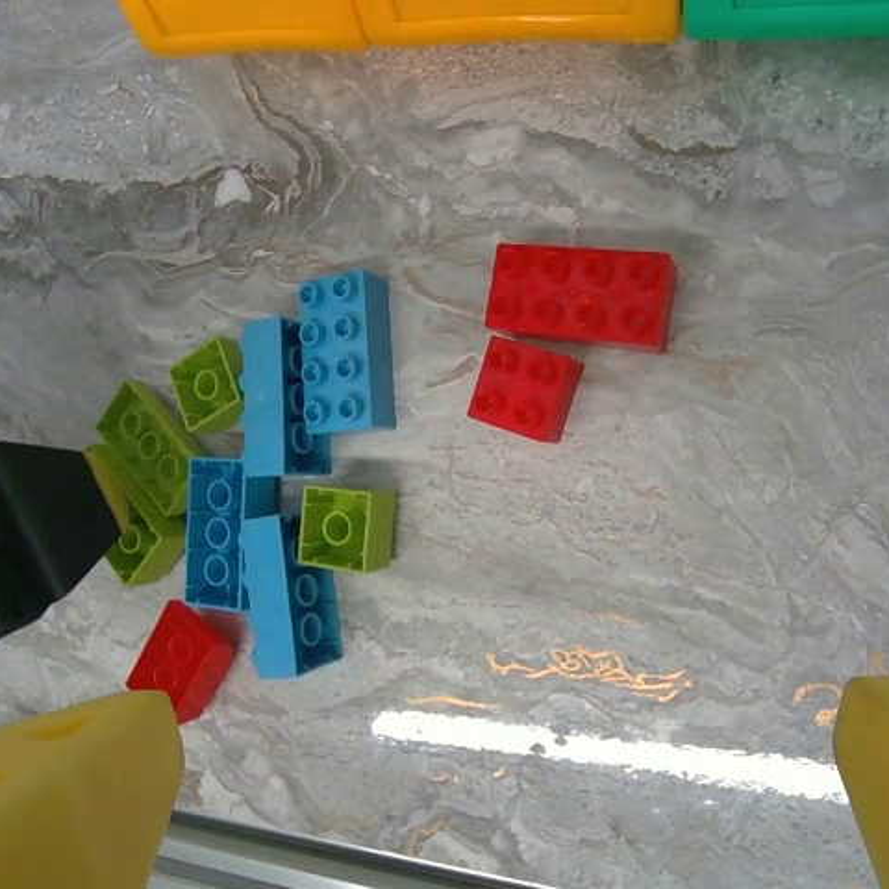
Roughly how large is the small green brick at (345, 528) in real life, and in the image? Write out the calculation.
Physical span ≈ 3.7 cm
Opposite edges: (300, 526), (392, 532)
Apparent span = √((392 − 300)² + (532 − 526)²) = 92 px
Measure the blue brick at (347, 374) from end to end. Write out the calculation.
Physical span ≈ 6.3 cm
Opposite edges: (342, 273), (350, 430)
Apparent span = √((350 − 342)² + (430 − 273)²) = 157 px
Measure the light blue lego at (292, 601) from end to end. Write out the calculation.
Physical span ≈ 6.1 cm
Opposite edges: (284, 518), (299, 674)
Apparent span = √((299 − 284)² + (674 − 518)²) = 157 px
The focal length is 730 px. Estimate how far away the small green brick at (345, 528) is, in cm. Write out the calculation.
Depth = focal length × physical span ÷ apparent span = 730 × 3.7 ÷ 92 = 29.4 cm
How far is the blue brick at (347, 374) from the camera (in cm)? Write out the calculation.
Depth = focal length × physical span ÷ apparent span = 730 × 6.3 ÷ 157 = 29.3 cm
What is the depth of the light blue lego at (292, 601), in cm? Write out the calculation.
Depth = focal length × physical span ÷ apparent span = 730 × 6.1 ÷ 157 = 28.4 cm
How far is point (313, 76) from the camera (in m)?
0.322
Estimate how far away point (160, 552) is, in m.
0.326
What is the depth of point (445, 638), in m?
0.289
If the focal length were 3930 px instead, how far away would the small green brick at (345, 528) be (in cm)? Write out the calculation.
Depth = focal length × physical span ÷ apparent span = 3930 × 3.7 ÷ 92 = 158.1 cm
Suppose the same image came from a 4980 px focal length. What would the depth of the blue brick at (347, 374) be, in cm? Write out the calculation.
Depth = focal length × physical span ÷ apparent span = 4980 × 6.3 ÷ 157 = 199.8 cm
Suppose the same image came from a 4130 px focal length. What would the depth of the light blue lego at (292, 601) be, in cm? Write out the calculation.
Depth = focal length × physical span ÷ apparent span = 4130 × 6.1 ÷ 157 = 160.5 cm
